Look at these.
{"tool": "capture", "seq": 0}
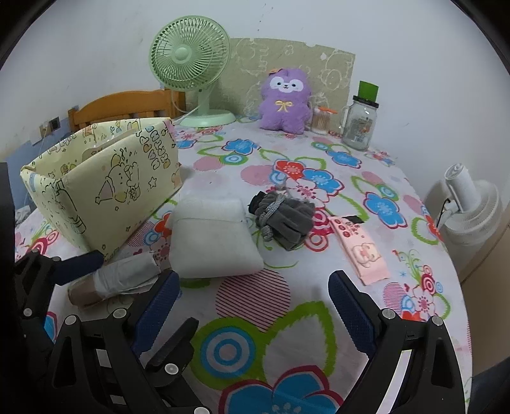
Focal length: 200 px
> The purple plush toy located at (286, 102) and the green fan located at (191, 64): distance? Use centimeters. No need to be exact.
25 cm.
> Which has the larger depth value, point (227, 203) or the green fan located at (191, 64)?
The green fan located at (191, 64).
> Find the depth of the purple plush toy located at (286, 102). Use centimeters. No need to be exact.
43 cm.
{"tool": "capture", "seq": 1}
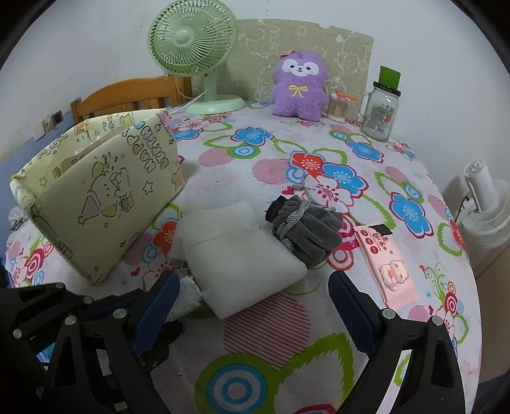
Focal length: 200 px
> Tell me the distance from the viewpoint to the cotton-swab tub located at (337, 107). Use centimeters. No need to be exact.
41 cm.
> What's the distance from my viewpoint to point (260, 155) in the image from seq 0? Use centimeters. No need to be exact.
34 cm.
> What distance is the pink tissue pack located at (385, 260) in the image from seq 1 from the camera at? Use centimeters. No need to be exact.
14 cm.
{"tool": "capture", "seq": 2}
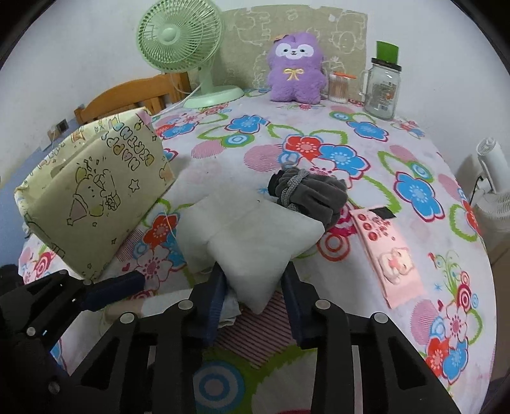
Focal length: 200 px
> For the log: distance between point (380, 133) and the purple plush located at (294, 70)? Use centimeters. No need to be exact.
23 cm.
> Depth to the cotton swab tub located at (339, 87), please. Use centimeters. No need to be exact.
36 cm.
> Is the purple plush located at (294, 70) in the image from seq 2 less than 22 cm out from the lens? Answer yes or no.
No.
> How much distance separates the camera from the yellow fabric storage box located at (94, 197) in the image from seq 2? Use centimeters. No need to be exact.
12 cm.
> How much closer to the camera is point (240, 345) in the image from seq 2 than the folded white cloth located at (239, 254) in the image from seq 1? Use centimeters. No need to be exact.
3 cm.
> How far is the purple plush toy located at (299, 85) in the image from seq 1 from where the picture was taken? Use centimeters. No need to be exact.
37 cm.
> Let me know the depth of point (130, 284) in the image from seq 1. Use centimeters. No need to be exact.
13 cm.
